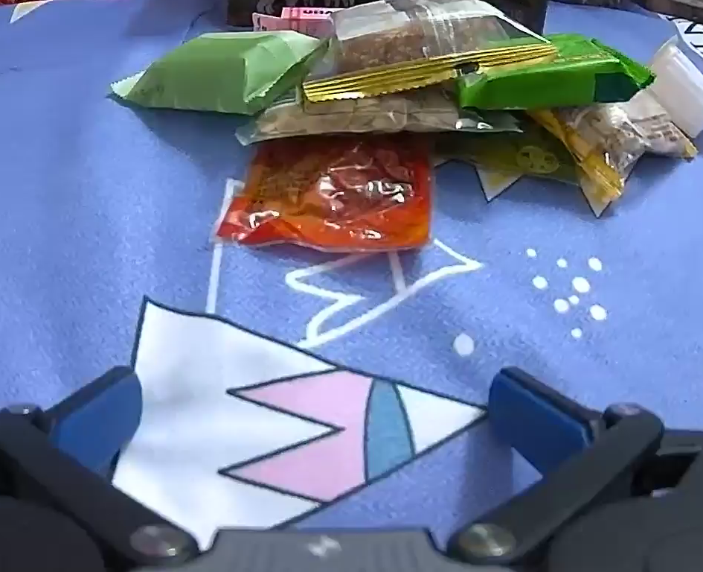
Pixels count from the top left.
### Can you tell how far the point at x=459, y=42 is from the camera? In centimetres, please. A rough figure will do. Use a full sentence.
From where the picture was taken, the point at x=459, y=42 is about 20 cm away.

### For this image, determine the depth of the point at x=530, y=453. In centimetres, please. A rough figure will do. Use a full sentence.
Measured from the camera, the point at x=530, y=453 is 12 cm away.

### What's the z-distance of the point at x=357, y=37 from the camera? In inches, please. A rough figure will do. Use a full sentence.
The point at x=357, y=37 lies at roughly 8 in from the camera.

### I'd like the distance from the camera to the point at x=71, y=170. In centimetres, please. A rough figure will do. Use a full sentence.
From where the picture was taken, the point at x=71, y=170 is about 20 cm away.

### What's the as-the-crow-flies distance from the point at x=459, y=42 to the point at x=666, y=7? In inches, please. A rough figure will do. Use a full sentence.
From the point at x=459, y=42 to the point at x=666, y=7 it is 14 in.

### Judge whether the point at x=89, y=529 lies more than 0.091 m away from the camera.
No

